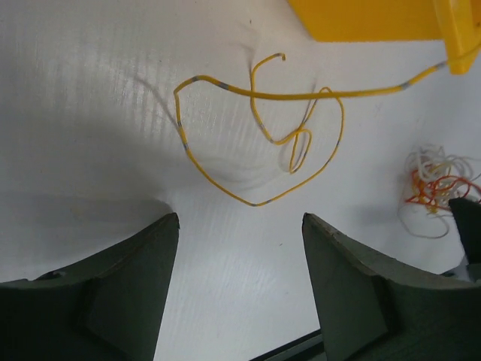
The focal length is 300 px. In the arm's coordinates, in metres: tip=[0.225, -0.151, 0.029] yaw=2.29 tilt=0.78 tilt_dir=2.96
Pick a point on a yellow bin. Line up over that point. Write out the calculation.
Yellow bin: at (331, 20)
Spot straight below the gripper: (220, 206)
Gap right in the image ~ 0.051 m
Gap up in the image ~ 0.091 m
Image right, in the arm's axes = (cos(yaw), sin(yaw)) = (cos(2.29), sin(2.29)) = (-0.659, 0.752)
Image up, in the arm's axes = (-sin(yaw), cos(yaw)) = (-0.752, -0.659)
Move = gap right * image right + gap up * image up = 0.051 * (-0.659, 0.752) + 0.091 * (-0.752, -0.659) = (-0.102, -0.022) m
Target = tip + move = (0.225, -0.151) + (-0.102, -0.022) = (0.123, -0.173) m
Length of the move = sqrt((-0.102)**2 + (-0.022)**2) = 0.104 m
Lined up already (within 0.02 m)? 0.104 >= 0.02, so no
